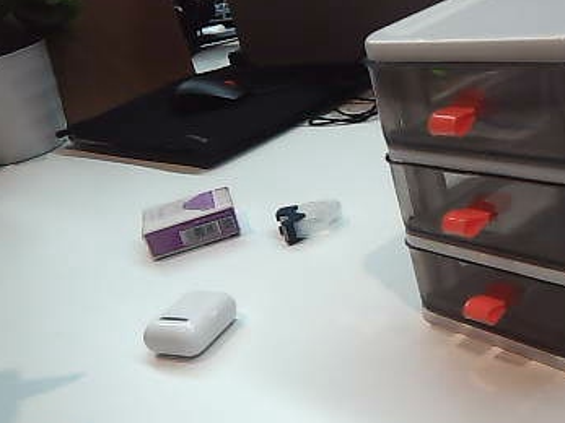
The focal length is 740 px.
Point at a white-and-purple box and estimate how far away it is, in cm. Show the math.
Pixel: (189, 223)
Opposite edges: (144, 236), (233, 210)
Span in pixels = sqrt((233 - 144)^2 + (236 - 210)^2) = 93 px
Real span: about 7.2 cm
Depth = focal length * real span / span in pixels = 740 * 7.2 / 93 = 57.3 cm
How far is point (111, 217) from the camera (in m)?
0.714
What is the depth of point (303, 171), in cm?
69.6
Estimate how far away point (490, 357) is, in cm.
37.9
